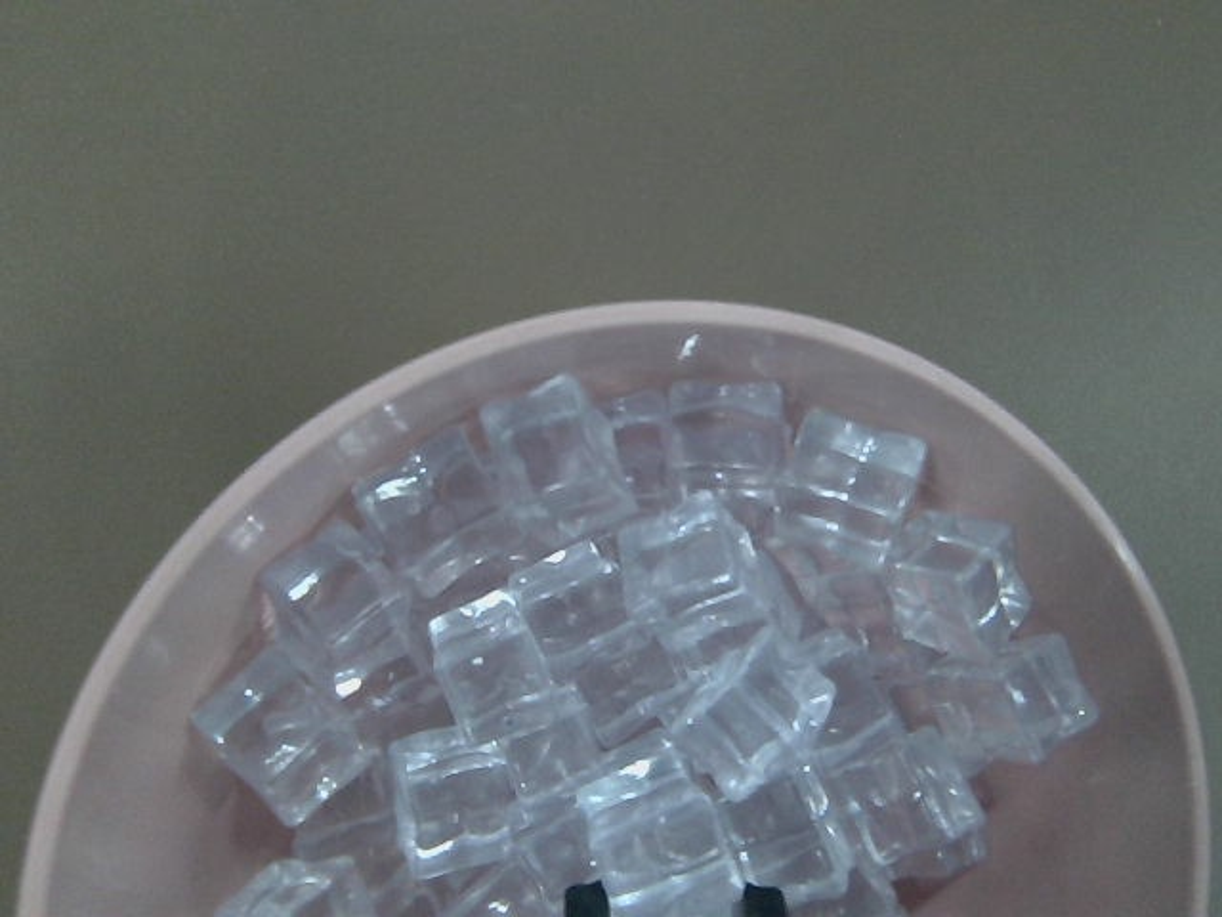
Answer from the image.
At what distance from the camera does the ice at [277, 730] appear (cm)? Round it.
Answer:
~17 cm.
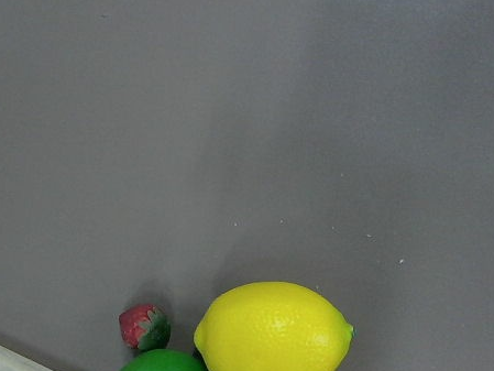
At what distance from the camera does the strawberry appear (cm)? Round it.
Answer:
~33 cm.
